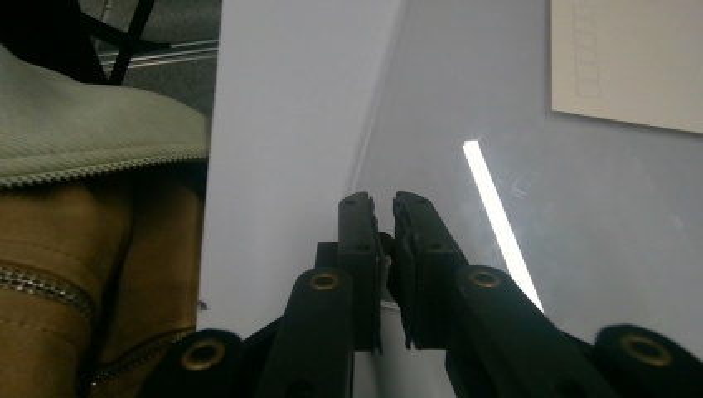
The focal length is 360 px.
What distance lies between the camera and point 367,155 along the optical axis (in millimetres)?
140

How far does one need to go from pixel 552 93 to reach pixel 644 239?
0.067 metres

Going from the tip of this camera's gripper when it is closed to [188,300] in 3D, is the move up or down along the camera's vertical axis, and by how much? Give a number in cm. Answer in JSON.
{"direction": "down", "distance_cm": 3.9}

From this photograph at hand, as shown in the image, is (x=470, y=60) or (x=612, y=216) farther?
(x=470, y=60)

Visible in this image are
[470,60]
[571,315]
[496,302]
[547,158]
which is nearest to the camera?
[496,302]

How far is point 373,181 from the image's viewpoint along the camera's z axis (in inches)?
5.10

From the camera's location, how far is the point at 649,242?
0.119 metres

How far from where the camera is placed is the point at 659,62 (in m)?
0.158

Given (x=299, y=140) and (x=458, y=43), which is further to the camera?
(x=458, y=43)

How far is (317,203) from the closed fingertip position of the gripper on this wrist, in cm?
2.8

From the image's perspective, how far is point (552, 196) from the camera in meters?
0.128

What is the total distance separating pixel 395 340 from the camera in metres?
0.093

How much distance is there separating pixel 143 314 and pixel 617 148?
0.205m

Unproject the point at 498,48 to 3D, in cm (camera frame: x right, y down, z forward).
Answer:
(6.8, -6.9, 16.5)

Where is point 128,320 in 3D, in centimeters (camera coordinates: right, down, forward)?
(-9.5, 5.3, 15.4)

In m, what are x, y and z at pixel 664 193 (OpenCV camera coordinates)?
(0.111, -0.002, 0.127)

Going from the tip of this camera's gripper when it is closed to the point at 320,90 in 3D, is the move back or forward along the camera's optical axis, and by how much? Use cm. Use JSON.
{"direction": "forward", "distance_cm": 4.4}

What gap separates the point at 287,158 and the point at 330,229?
35 mm

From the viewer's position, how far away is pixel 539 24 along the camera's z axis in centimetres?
17.3

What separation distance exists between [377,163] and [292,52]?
7.3cm

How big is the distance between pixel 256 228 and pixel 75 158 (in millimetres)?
95

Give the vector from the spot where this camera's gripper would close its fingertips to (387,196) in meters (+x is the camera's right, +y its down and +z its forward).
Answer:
(0.003, -0.007, 0.003)

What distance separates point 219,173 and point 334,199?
4.6cm

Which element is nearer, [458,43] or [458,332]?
[458,332]

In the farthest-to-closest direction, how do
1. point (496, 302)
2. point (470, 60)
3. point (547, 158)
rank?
point (470, 60)
point (547, 158)
point (496, 302)

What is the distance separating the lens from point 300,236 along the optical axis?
12.5 centimetres

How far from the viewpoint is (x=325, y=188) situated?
0.133 metres
